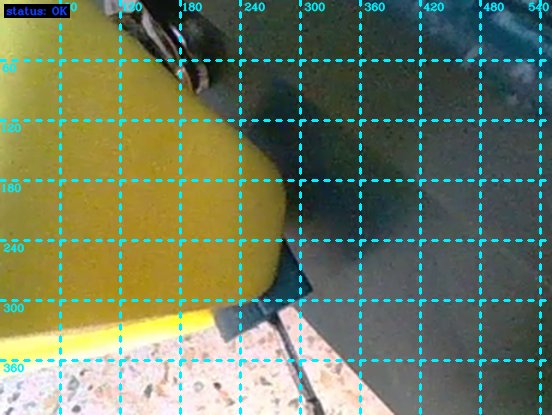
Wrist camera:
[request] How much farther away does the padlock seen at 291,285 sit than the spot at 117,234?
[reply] 0.8 inches.
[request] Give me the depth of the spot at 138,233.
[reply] 2.7 inches.
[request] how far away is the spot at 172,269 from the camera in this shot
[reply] 2.9 inches.
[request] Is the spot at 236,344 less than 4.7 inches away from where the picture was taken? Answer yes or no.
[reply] No.
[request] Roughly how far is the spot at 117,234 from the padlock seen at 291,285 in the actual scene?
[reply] 1.1 inches.
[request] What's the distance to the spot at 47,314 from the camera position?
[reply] 2.4 inches.
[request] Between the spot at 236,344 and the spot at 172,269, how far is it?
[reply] 3.9 inches.
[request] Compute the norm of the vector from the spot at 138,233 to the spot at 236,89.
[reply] 1.3 inches.
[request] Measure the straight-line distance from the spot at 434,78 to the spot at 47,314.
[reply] 1.4 inches.
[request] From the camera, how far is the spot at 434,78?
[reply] 2.1 inches.
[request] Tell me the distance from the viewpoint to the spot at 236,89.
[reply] 3.8 inches.
